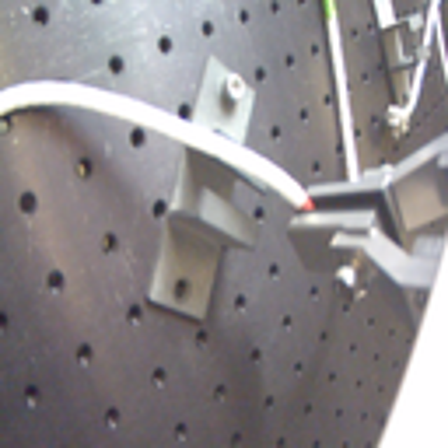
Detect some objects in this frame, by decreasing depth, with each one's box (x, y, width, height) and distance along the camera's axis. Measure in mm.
gray metal bracket: [371, 0, 59, 105], 253 mm
white rod: [322, 0, 38, 182], 224 mm
gray metal bracket: [147, 56, 112, 262], 134 mm

